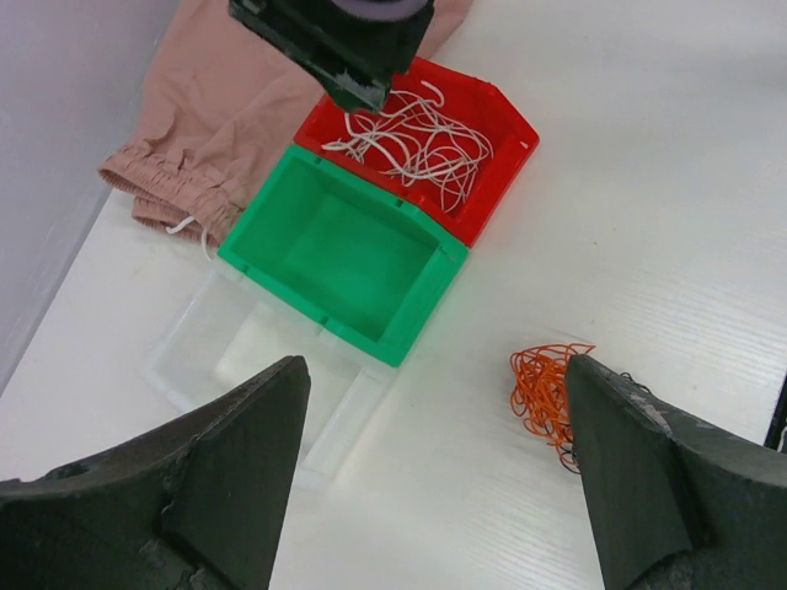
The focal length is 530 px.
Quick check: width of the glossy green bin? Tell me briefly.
Just about 12.0 cm.

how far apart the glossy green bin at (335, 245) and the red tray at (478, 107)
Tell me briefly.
Straight line: 18.9 cm.

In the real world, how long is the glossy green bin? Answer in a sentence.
I'd put the glossy green bin at 18.4 cm.

